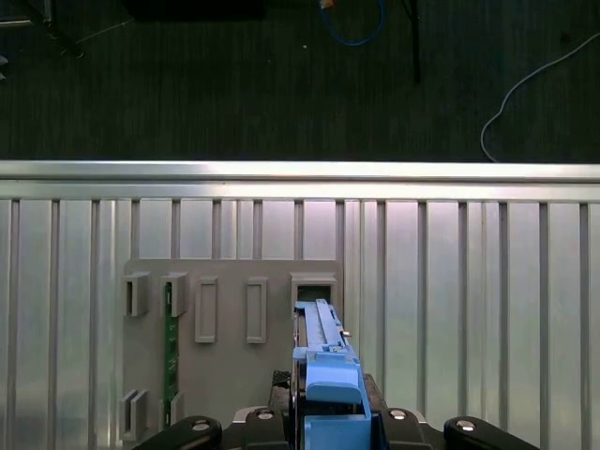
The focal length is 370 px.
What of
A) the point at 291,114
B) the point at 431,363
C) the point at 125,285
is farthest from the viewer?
the point at 291,114

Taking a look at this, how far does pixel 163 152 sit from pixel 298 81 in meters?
0.484

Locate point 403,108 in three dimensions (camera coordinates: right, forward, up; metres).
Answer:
(0.328, 1.173, 0.386)

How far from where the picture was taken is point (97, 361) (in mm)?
355

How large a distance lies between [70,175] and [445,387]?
1.369 feet

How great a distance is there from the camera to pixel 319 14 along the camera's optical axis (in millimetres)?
1174

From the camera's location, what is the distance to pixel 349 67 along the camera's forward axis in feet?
3.848

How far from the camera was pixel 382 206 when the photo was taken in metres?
0.362

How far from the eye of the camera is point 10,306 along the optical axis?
13.96 inches

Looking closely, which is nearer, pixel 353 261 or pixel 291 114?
pixel 353 261

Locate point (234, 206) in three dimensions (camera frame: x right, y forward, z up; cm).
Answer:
(-6.3, 35.7, 2.2)

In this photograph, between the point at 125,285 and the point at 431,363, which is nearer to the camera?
the point at 125,285

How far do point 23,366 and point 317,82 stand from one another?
1.063 meters

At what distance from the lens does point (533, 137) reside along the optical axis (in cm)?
117.7

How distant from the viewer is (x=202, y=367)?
345 millimetres

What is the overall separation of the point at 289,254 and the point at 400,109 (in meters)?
0.970

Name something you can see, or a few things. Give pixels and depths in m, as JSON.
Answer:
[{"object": "disk", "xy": [323, 361], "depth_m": 0.128}]

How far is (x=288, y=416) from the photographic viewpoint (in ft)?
0.362
